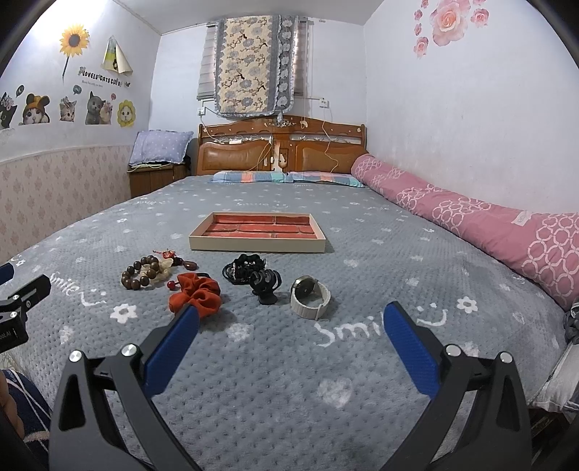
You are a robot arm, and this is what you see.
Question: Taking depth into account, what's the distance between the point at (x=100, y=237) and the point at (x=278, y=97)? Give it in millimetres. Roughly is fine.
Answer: 2054

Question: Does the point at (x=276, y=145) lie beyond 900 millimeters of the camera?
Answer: yes

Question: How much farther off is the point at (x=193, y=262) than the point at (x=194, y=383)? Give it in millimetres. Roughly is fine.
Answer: 258

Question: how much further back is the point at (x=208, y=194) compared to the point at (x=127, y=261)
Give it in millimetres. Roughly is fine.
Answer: 828

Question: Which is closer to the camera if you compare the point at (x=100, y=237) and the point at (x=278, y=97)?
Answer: point at (x=100, y=237)

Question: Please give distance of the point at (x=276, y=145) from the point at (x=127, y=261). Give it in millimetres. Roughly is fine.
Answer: 1983

